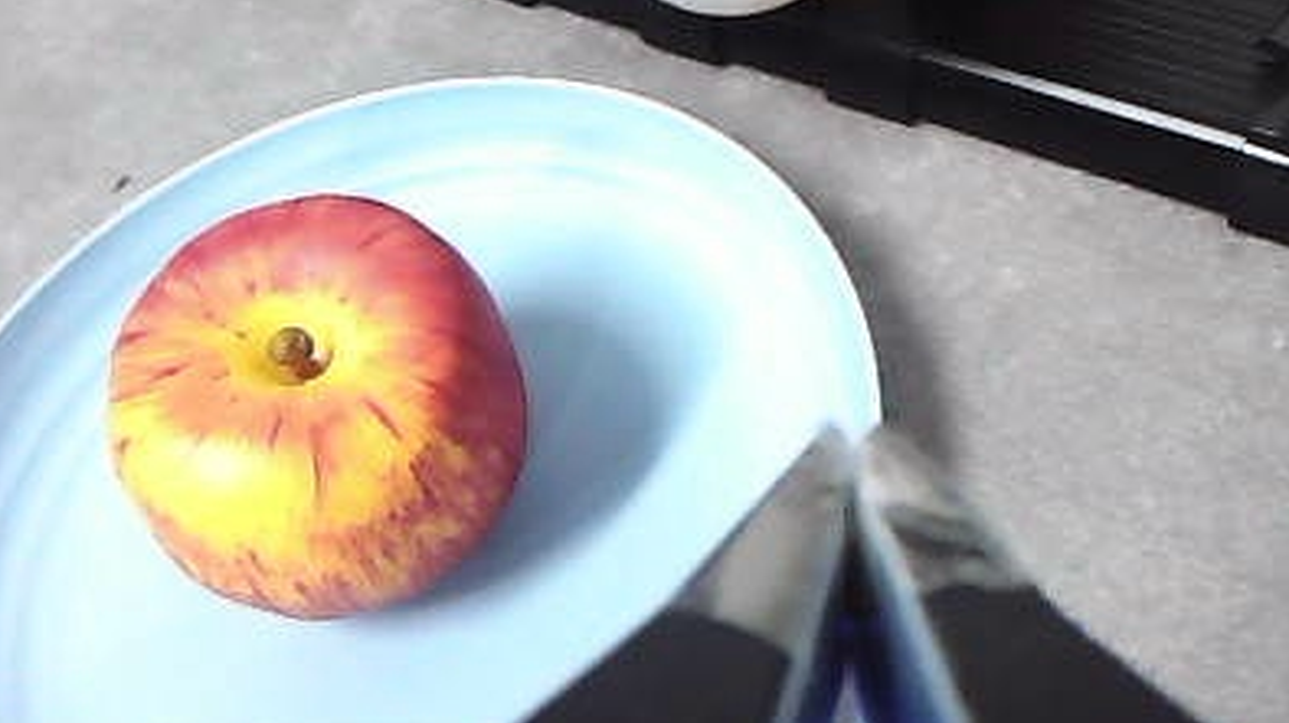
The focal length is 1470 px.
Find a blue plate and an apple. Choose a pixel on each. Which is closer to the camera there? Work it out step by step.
Blue plate: pixel (31, 649), depth ≈ 28.7 cm
Apple: pixel (315, 374), depth ≈ 25.1 cm
Depths: 25.1 < 28.7
Answer: apple
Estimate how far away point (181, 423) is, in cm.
23.9
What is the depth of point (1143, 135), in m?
0.314
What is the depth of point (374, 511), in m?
0.242
